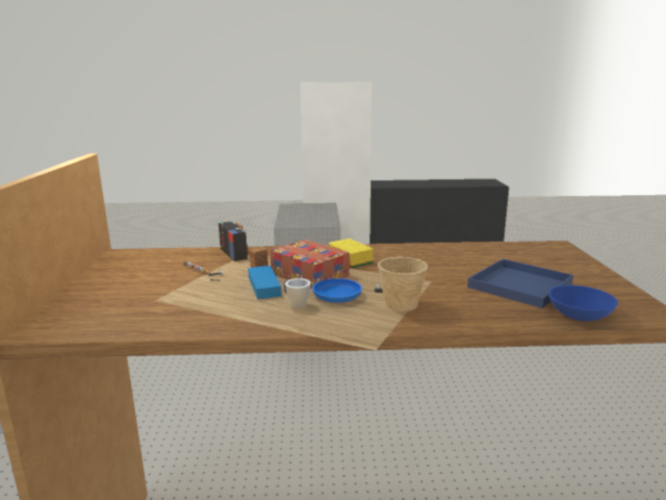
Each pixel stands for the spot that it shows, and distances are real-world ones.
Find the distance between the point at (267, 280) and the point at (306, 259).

about 9.6 centimetres

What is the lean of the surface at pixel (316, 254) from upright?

about 90°

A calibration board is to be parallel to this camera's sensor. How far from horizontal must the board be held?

about 72°

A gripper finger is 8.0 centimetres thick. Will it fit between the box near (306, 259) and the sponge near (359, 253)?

no

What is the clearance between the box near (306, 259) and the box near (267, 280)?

about 0.8 centimetres

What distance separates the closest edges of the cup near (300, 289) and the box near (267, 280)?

about 3.6 centimetres

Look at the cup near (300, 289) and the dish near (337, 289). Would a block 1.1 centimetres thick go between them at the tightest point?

yes

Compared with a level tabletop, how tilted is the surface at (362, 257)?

about 90°

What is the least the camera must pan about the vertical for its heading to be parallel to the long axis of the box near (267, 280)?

about 17°

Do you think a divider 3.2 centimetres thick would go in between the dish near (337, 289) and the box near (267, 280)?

yes

